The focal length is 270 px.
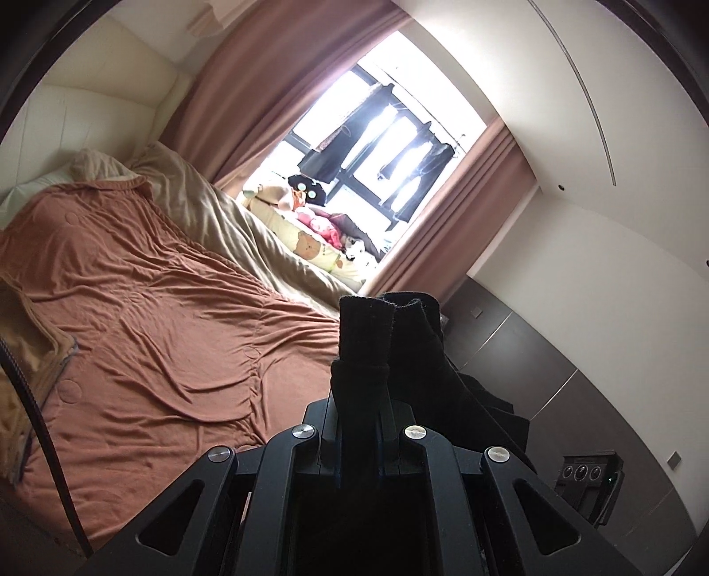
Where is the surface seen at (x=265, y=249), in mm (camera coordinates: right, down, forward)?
(-444, -280, 1271)

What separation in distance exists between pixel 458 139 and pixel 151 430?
2792mm

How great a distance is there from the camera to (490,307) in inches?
78.02

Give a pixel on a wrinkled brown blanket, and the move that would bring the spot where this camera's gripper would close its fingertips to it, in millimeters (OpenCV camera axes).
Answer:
(154, 319), offset (-535, 2, 451)

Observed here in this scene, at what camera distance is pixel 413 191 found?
2203 mm

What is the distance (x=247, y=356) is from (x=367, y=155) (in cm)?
201.8

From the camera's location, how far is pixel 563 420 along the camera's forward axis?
1.197 metres

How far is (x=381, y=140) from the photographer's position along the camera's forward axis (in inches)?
80.08

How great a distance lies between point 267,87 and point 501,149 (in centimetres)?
170.0

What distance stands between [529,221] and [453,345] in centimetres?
131.0

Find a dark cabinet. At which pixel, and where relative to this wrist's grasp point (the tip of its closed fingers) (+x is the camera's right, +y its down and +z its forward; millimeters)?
(532, 355), offset (1212, 302, 1435)

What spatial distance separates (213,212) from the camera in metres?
1.043

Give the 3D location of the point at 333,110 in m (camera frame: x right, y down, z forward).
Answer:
(-0.170, -1.481, 1.677)

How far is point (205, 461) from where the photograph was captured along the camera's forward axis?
60mm

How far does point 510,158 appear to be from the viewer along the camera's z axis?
1.686m

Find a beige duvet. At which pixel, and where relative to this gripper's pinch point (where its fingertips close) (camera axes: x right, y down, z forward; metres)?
(230, 222), offset (-0.584, -0.424, 0.997)

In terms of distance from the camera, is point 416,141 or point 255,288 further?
point 416,141

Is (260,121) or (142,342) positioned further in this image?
(260,121)

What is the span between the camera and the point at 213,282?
85.1 cm

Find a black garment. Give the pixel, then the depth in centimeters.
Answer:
(377,350), 8.7 centimeters

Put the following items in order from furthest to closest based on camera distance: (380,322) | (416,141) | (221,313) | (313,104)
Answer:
(416,141) > (313,104) > (221,313) > (380,322)
